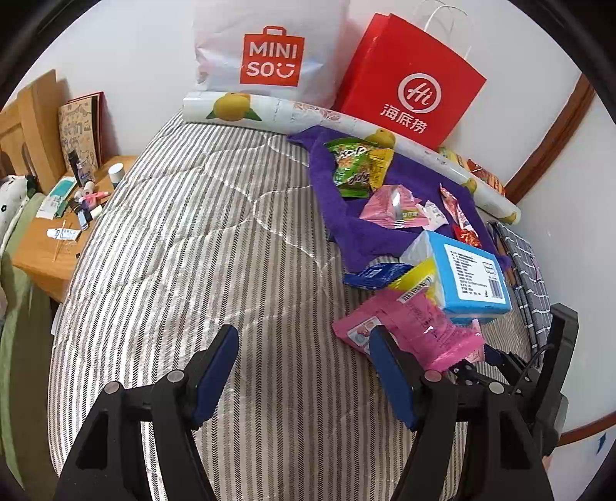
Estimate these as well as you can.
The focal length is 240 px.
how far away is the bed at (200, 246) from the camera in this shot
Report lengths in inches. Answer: 8.1 in
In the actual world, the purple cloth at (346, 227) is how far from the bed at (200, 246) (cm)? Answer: 13.8 cm
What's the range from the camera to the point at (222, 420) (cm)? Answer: 13.7 cm
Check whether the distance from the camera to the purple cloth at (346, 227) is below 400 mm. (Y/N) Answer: Y
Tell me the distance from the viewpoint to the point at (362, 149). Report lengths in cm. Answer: 24.7 cm
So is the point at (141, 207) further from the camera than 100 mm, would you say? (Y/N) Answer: Y
